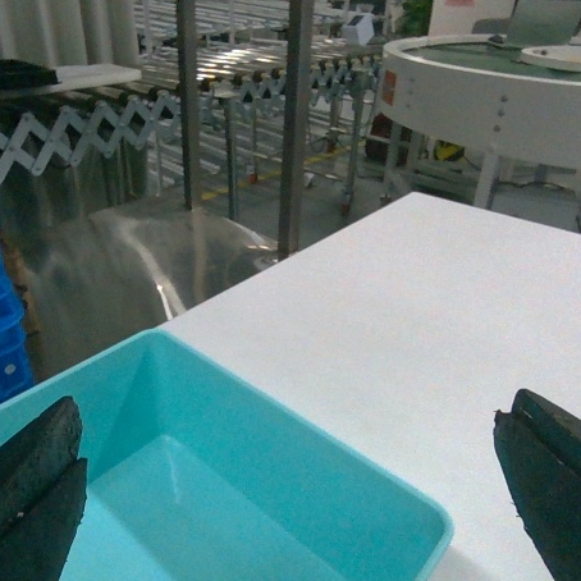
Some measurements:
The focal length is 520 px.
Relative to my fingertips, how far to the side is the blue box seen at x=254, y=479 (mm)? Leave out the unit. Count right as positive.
-5

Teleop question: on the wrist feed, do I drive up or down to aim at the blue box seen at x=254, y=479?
down

